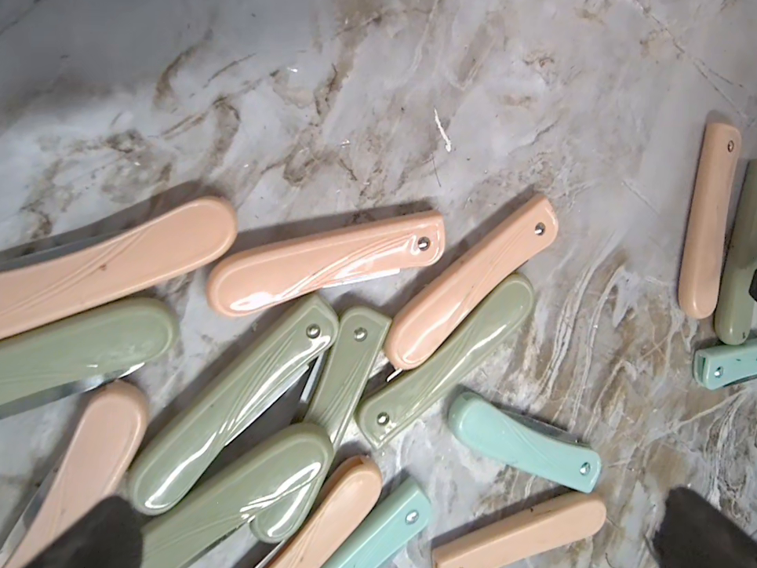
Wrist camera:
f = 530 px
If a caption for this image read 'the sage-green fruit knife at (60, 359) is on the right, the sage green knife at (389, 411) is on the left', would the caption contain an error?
yes
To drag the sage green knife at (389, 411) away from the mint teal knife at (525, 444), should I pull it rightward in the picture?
no
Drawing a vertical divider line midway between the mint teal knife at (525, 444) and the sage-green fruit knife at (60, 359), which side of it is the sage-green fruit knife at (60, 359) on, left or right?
left
